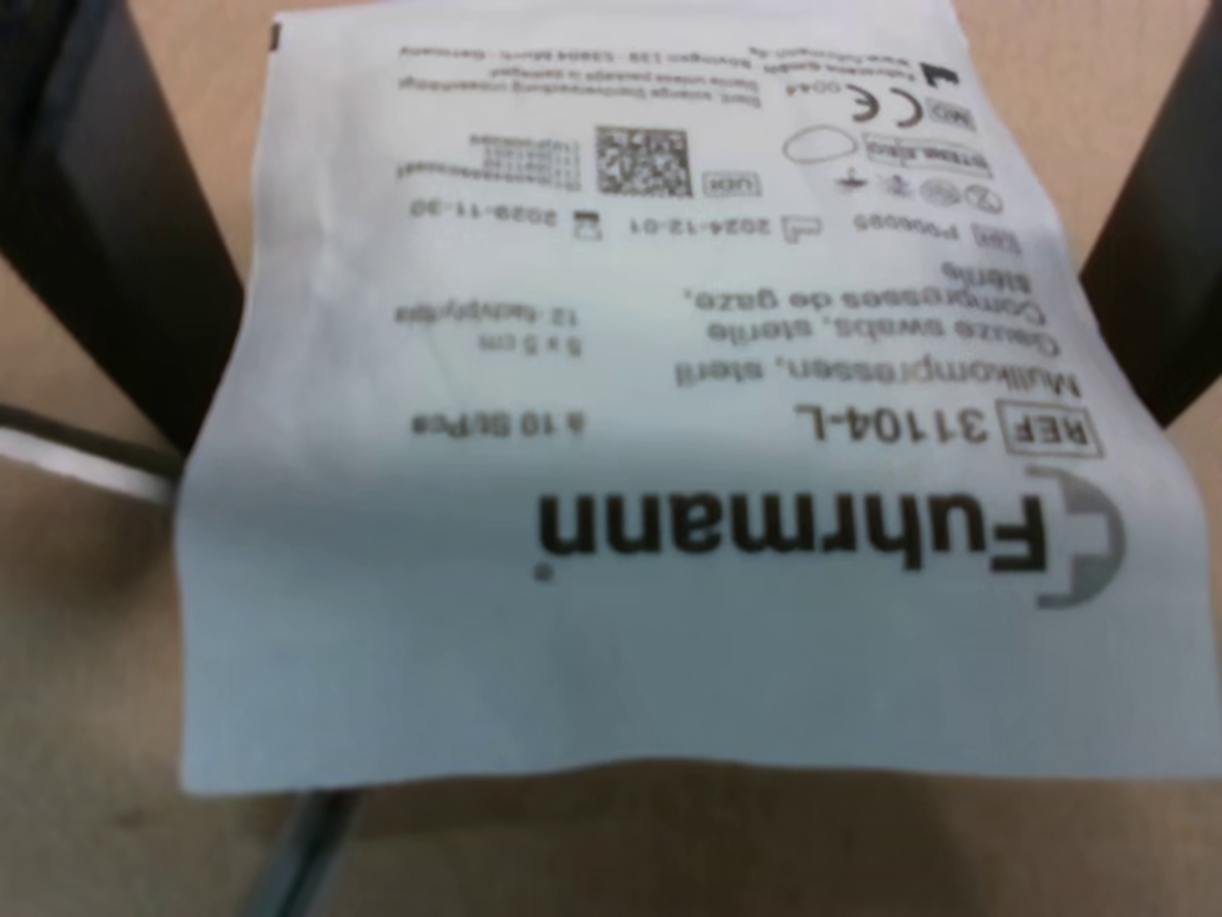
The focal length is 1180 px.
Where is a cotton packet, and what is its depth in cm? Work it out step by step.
Location: (648, 413)
Endpoints: (217, 399), (1128, 383)
Span in the image = √((1128 − 217)² + (399 − 383)²) = 911 px
Real span ≈ 6.9 cm
Distance from the camera = focal length × real span ÷ span in the image = 1180 × 6.9 ÷ 911 = 8.9 cm
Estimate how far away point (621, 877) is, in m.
0.092
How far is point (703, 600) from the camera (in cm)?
8.1
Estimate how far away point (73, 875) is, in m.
0.089
